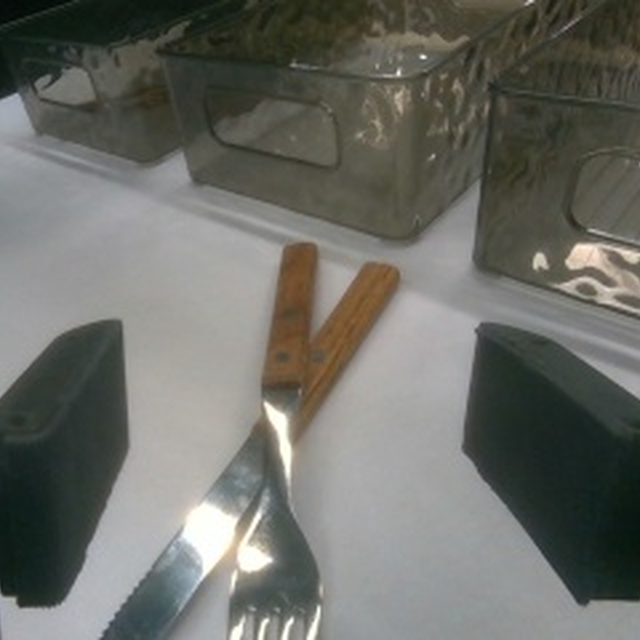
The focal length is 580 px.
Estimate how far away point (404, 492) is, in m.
0.173
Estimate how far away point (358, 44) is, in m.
0.459
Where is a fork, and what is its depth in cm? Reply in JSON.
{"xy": [276, 593], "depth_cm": 15.3}
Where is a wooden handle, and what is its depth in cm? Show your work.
Location: (350, 324)
Endpoints: (317, 333), (353, 357)
Apparent span = sqrt((353 - 317)^2 + (357 - 333)^2) = 43 px
Physical span: about 1.6 cm
Depth = focal length * physical span / apparent span = 580 * 1.6 / 43 = 21.6 cm
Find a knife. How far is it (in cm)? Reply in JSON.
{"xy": [148, 612], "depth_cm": 15.0}
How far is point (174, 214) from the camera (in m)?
0.324
